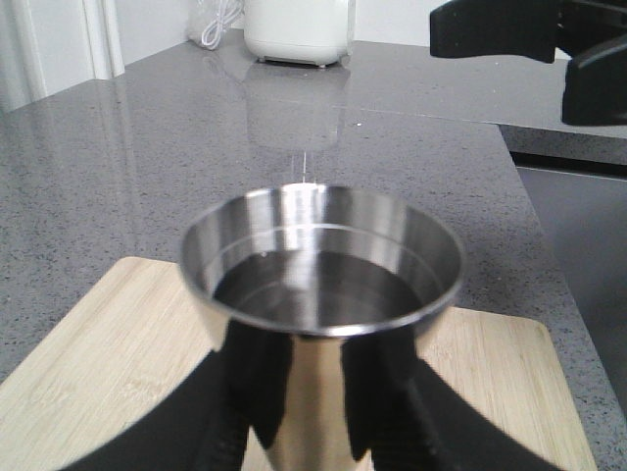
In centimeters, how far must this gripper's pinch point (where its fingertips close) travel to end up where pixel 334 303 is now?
2.0

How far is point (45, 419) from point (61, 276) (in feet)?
0.457

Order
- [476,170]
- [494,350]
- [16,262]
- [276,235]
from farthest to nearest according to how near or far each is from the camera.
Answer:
[476,170] → [16,262] → [494,350] → [276,235]

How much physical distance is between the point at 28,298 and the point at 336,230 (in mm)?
287

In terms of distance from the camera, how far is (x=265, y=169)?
1.705 ft

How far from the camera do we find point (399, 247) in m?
0.099

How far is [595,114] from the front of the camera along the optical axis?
0.538 feet

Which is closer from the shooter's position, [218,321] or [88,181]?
[218,321]

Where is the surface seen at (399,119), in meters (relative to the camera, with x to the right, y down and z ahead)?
(0.125, -0.141, 0.709)

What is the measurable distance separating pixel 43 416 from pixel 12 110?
0.533 metres

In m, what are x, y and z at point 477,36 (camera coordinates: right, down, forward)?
(0.078, -0.085, 0.232)

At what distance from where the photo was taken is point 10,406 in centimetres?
22.3

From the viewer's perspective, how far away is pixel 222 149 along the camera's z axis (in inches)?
22.07

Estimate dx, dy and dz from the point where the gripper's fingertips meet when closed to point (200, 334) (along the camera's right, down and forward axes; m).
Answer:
(-0.063, 0.033, 0.156)

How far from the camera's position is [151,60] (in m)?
0.915

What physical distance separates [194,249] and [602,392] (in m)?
0.282

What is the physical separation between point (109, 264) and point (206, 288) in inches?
11.68

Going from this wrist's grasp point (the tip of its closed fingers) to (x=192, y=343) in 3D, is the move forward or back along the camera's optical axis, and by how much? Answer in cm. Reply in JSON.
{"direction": "forward", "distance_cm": 15.0}

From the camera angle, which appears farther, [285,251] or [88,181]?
[88,181]

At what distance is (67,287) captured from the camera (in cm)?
32.7

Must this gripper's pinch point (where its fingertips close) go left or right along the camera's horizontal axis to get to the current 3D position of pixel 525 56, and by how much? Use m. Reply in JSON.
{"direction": "right", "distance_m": 0.107}

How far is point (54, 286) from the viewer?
0.327 meters

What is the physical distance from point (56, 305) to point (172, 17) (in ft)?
2.814

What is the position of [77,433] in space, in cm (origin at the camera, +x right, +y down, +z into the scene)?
(-10.4, 9.6, 21.5)

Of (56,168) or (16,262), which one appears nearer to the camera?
(16,262)

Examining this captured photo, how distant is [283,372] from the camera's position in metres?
0.067

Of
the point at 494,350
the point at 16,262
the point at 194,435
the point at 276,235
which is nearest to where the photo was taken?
the point at 194,435
